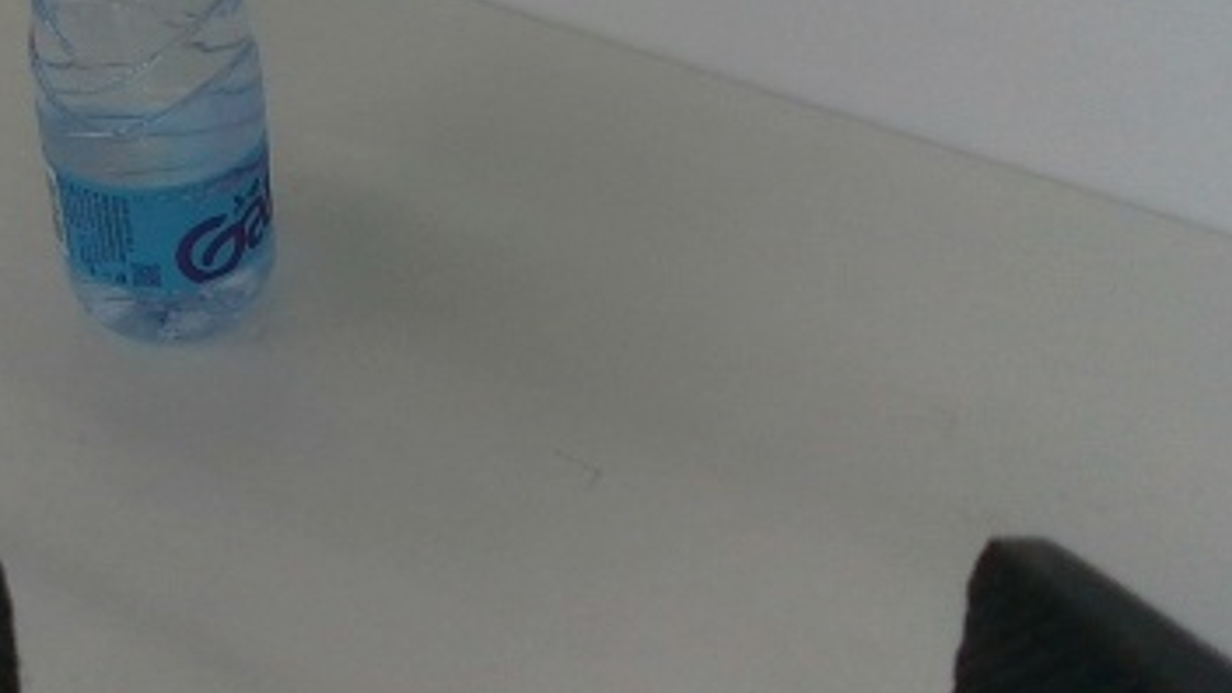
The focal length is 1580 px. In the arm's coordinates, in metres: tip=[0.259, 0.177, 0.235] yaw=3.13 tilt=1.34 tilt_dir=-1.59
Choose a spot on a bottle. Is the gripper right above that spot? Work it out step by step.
Bottle: pixel (159, 82)
Going straight down, the gripper lands: below the image
Offset right in the image ≈ -0.072 m
Offset up in the image ≈ 0.288 m
Image right, in the arm's axes = (cos(yaw), sin(yaw)) = (cos(3.13), sin(3.13)) = (-1.000, 0.012)
Image up, in the arm's axes = (-sin(yaw), cos(yaw)) = (-0.012, -1.000)
Move = offset right · image right + offset up · image up = -0.072 · (-1.000, 0.012) + 0.288 · (-0.012, -1.000) = (0.069, -0.289) m
Goal = tip + move = (0.259, 0.177) + (0.069, -0.289) = (0.328, -0.112) m
Distance to move = √(0.069² + (-0.289)²) = 0.297 m
Lined up (within 0.02 m)? 0.297 ≥ 0.02, so no
